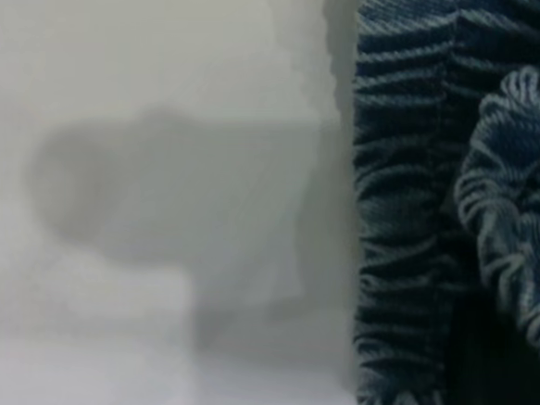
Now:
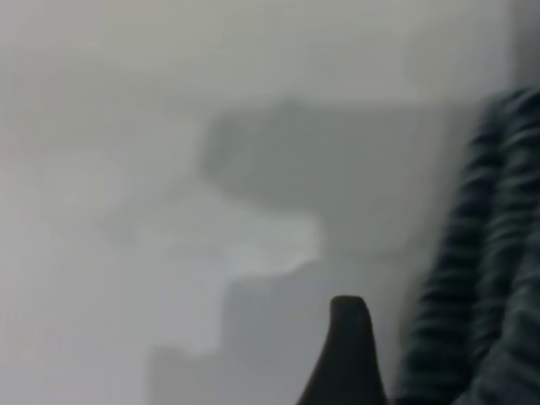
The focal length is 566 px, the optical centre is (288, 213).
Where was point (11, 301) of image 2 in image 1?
out of view
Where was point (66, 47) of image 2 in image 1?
out of view
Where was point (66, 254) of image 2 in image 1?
out of view
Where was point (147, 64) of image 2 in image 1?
out of view
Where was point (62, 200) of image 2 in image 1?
out of view
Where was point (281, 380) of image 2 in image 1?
out of view
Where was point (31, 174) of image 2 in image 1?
out of view
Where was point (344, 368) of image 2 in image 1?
on the gripper
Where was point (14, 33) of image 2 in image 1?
out of view
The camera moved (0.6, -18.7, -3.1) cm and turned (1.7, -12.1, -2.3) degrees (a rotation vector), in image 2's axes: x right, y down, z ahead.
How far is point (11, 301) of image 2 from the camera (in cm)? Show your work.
Same point in image 1: out of view, so can't triangulate
Estimated depth ~ 15.9 cm
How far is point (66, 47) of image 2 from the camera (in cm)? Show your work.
Same point in image 1: out of view, so can't triangulate
Estimated depth ~ 16.1 cm
